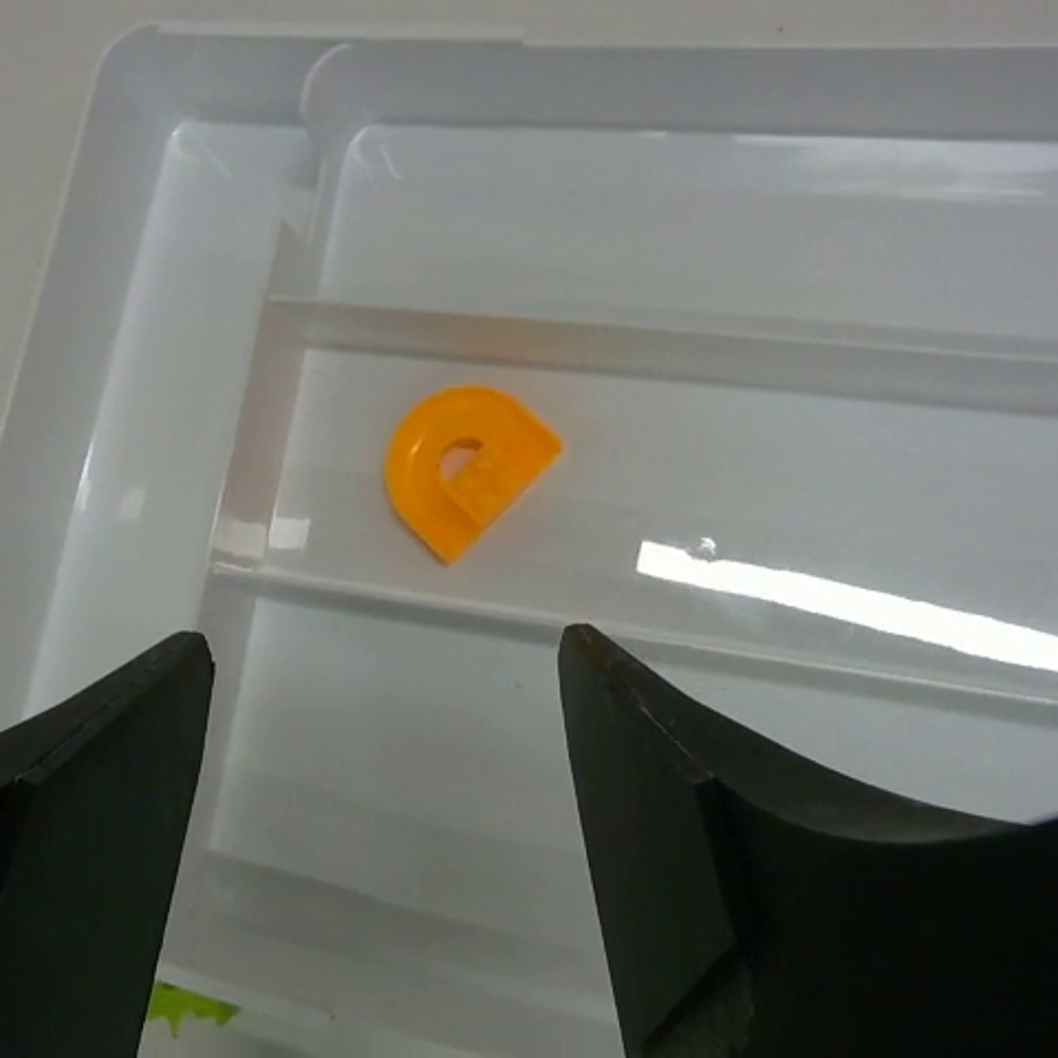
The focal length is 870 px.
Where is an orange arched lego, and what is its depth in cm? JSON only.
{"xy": [510, 441], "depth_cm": 25.0}
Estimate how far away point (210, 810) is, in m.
0.259
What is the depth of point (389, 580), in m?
0.259
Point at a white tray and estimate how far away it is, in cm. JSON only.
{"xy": [794, 287], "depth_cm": 24.8}
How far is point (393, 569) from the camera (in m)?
0.259
